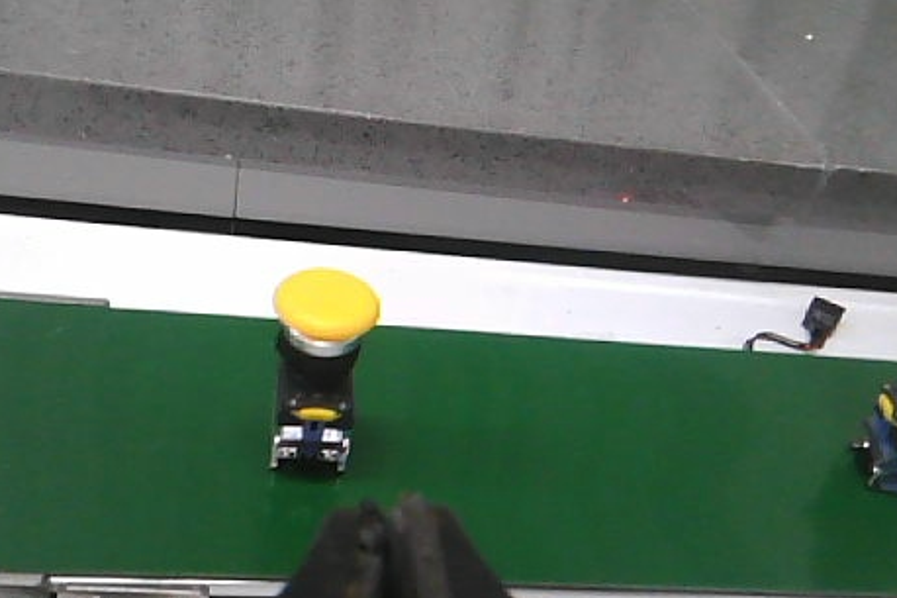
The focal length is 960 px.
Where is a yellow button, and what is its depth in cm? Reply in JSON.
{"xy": [331, 304], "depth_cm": 34.5}
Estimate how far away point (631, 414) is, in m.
0.43
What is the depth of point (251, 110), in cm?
56.1
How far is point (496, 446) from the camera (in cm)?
40.3
